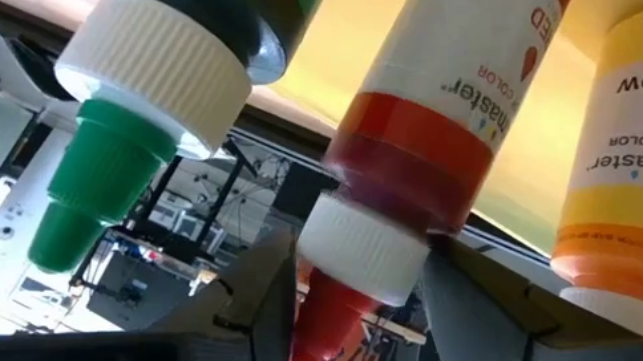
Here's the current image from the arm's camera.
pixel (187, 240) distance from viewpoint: 2.97 m
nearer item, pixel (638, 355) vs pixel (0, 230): pixel (638, 355)
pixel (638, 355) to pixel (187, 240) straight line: 3.11 m
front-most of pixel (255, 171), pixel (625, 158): pixel (625, 158)
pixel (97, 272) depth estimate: 2.79 m
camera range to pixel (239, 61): 0.07 m
